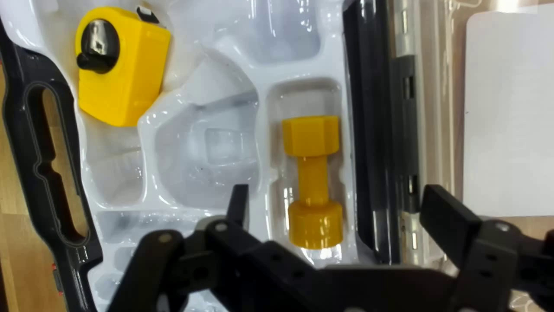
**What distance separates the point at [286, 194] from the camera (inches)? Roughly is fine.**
Roughly 6in

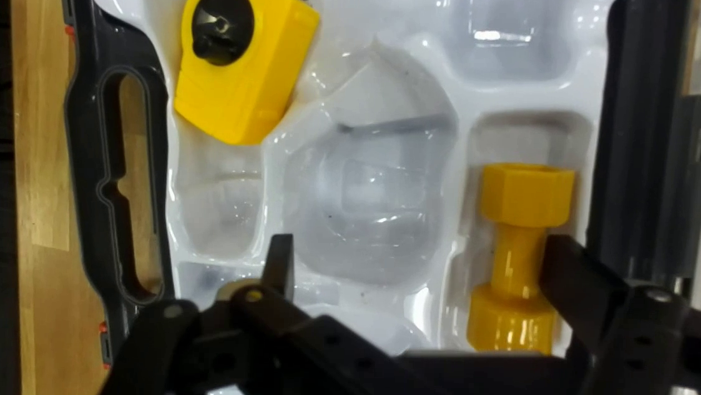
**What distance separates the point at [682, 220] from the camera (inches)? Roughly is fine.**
Roughly 6in

